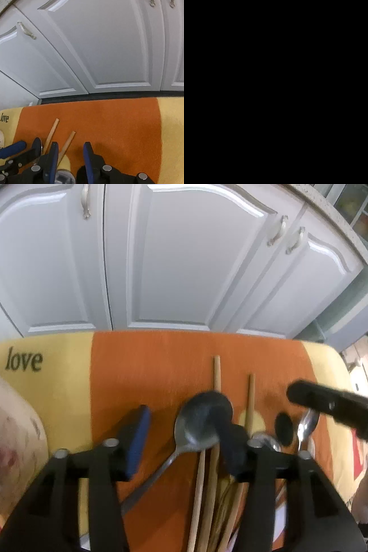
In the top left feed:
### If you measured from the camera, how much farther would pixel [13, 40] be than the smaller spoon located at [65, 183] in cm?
30 centimetres.

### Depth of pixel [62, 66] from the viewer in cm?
57 centimetres.

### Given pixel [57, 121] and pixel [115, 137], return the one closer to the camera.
Pixel [115, 137].

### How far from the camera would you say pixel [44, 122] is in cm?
19 centimetres.

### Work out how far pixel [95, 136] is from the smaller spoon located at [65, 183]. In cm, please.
8 centimetres.

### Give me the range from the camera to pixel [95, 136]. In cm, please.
14 centimetres.

